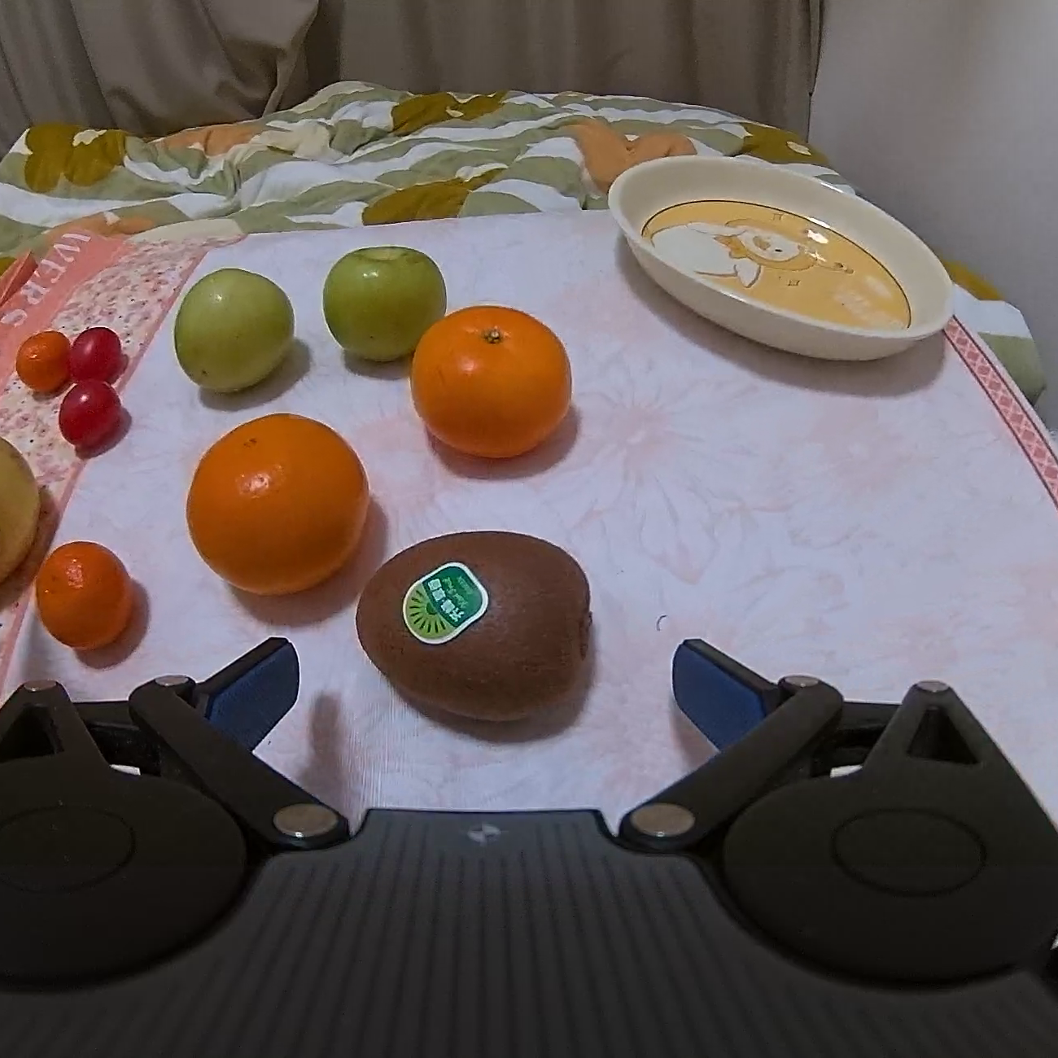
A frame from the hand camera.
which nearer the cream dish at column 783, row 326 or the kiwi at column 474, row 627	The kiwi
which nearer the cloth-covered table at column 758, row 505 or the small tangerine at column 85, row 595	The small tangerine
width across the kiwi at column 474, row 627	60 millimetres
